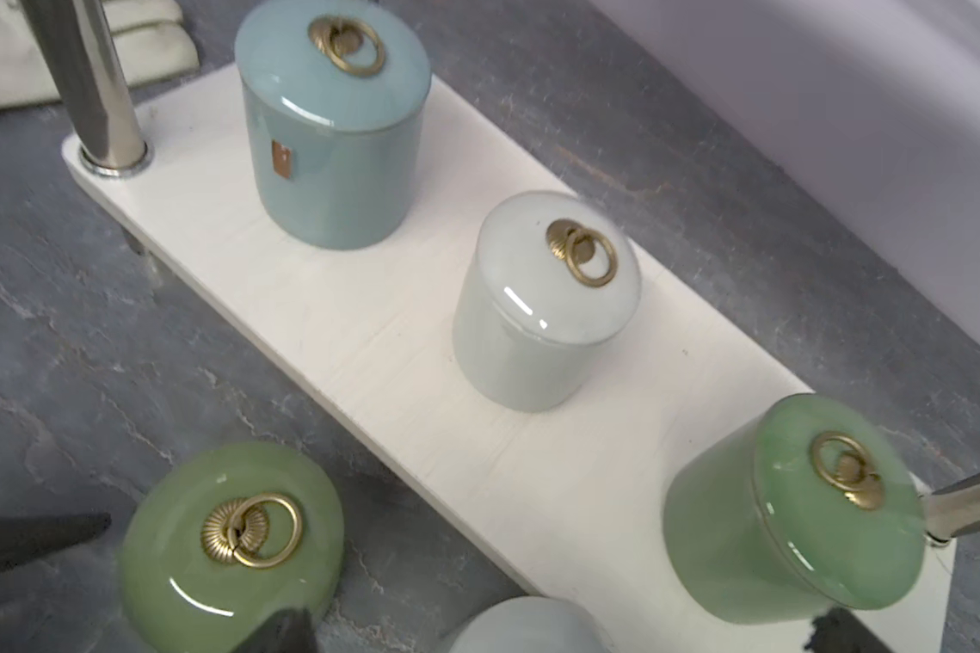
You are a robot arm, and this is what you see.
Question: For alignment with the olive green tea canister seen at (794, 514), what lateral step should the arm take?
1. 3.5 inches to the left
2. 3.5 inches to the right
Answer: 2

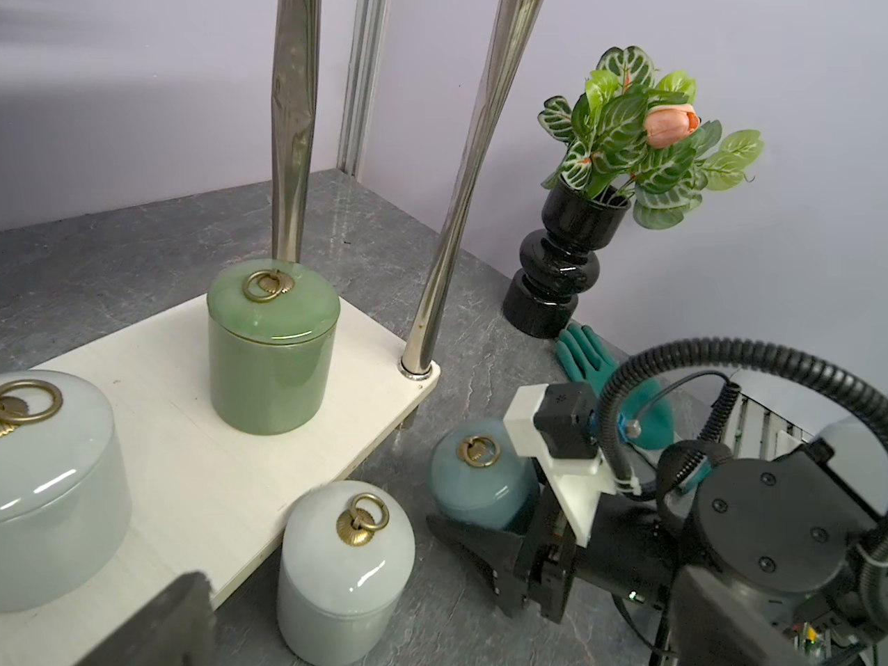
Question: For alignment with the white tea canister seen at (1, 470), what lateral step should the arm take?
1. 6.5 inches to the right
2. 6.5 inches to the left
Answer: 2

